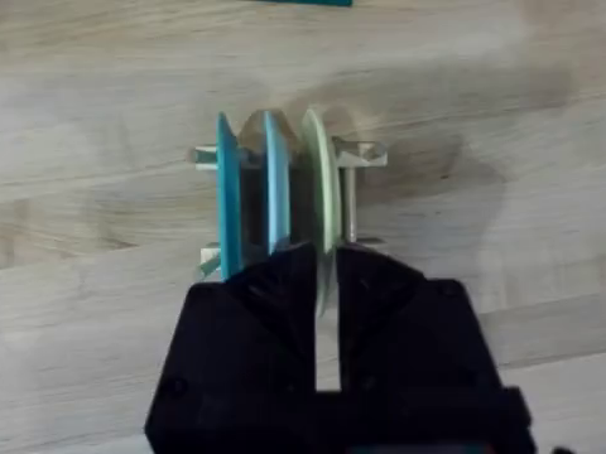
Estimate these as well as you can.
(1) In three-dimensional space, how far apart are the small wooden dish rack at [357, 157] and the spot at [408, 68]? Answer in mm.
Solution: about 73 millimeters
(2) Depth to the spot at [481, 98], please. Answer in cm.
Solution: about 31.2 centimeters
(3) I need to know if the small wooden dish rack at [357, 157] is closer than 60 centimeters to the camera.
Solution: yes
